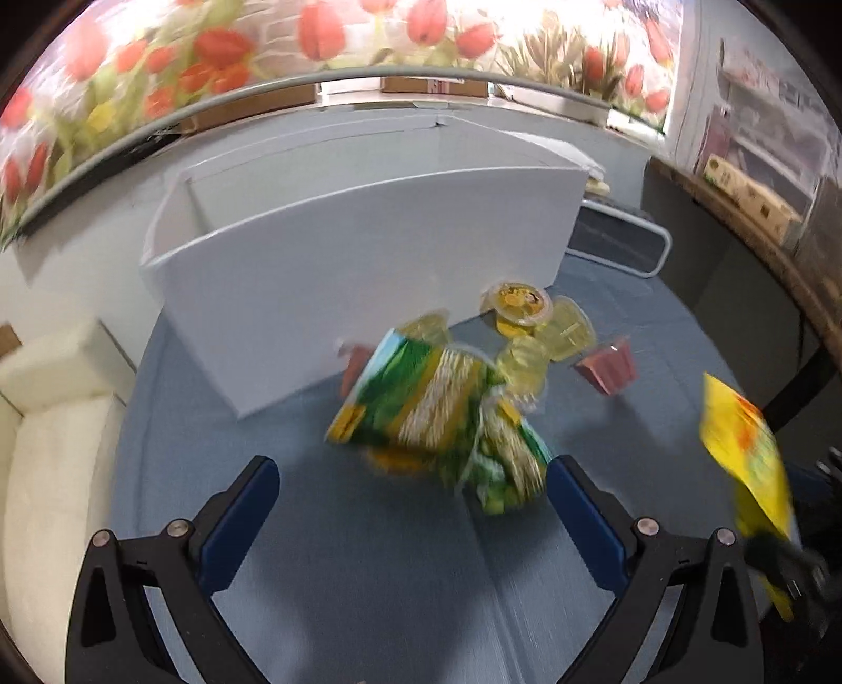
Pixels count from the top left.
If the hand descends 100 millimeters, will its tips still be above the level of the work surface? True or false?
False.
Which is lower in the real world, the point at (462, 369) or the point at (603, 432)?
The point at (603, 432).
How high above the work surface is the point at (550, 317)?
28 millimeters.
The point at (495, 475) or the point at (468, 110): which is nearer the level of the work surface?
The point at (495, 475).
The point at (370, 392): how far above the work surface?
47 millimeters.
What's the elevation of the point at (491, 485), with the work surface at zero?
26 millimeters.
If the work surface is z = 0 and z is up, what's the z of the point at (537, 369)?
20 millimeters.
